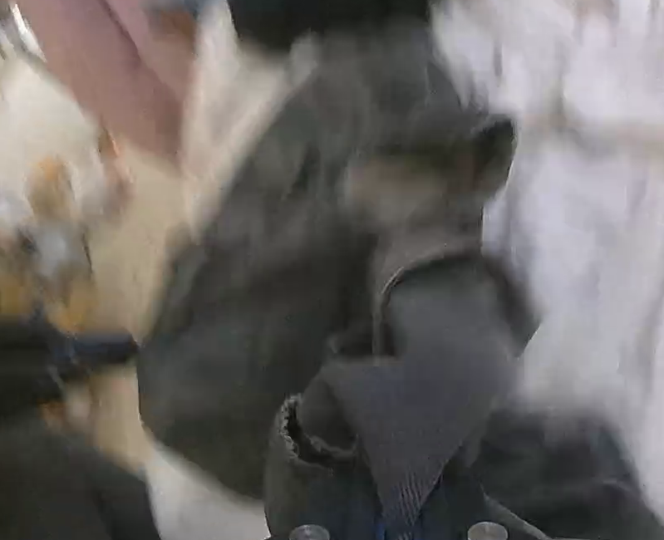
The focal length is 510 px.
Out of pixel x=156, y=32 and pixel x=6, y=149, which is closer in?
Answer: Pixel x=156, y=32 sits closer.
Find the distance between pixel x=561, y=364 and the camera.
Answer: 281 mm, roughly.
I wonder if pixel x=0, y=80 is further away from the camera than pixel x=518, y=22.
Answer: Yes.
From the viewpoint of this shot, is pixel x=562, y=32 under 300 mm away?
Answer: No.
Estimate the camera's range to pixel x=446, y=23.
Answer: Around 543 mm.
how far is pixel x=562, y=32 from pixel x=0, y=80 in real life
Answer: Just about 2670 mm.
